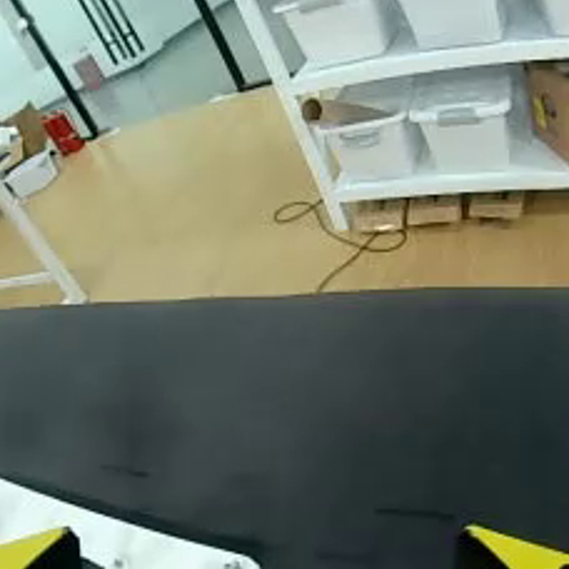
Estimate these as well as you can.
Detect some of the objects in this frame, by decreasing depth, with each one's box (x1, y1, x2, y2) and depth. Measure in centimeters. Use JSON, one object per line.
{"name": "cardboard box", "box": [0, 105, 50, 157], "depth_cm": 334.6}
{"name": "cardboard box", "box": [349, 200, 407, 232], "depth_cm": 170.2}
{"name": "cardboard box", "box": [407, 195, 462, 227], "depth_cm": 152.1}
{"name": "white storage bin", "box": [314, 80, 422, 182], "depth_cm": 148.1}
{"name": "cardboard box", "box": [467, 190, 527, 220], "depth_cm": 146.1}
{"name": "white storage bin", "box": [409, 70, 514, 172], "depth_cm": 129.8}

